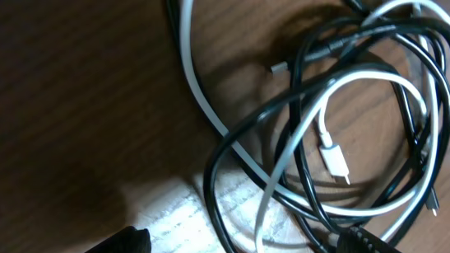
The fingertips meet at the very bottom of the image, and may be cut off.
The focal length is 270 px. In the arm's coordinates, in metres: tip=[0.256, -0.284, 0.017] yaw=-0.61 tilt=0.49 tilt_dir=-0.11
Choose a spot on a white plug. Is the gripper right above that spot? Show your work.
White plug: pixel (334, 161)
Where the gripper would land: (223, 218)
Gap right in the image ≈ 0.062 m
Gap up in the image ≈ 0.018 m
Image right, in the arm's axes = (cos(yaw), sin(yaw)) = (cos(-0.61), sin(-0.61)) = (0.820, -0.573)
Image up, in the arm's axes = (-sin(yaw), cos(yaw)) = (0.573, 0.820)
Move = gap right * image right + gap up * image up = 0.062 * (0.820, -0.573) + 0.018 * (0.573, 0.820) = (0.061, -0.021) m
Target = tip + move = (0.256, -0.284) + (0.061, -0.021) = (0.317, -0.305) m
Distance to move = sqrt(0.061^2 + (-0.021)^2) = 0.065 m
Lined up (within 0.02 m)? 0.065 >= 0.02, so no
